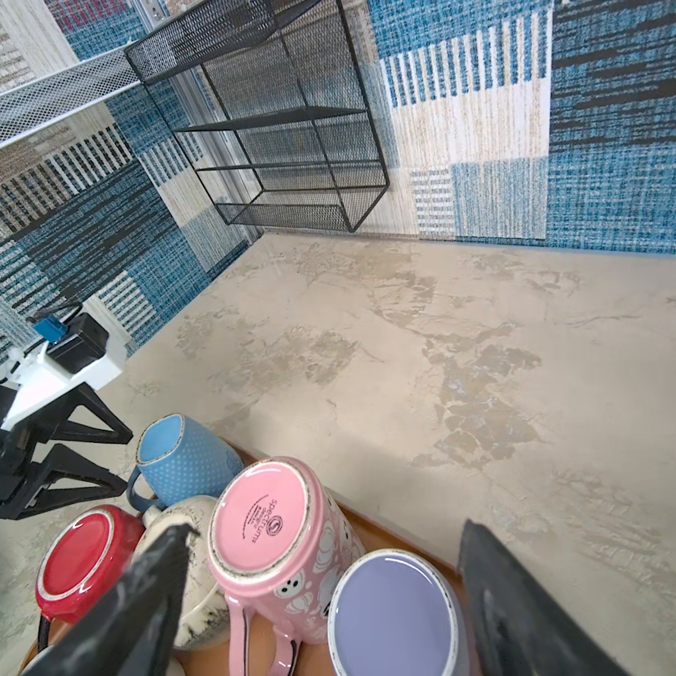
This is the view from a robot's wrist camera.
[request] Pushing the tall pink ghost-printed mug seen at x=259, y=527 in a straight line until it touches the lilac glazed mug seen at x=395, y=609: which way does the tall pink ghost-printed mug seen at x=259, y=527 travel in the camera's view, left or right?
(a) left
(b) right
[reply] b
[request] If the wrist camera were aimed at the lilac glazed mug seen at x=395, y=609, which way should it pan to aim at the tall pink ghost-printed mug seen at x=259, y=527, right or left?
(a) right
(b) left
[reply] b
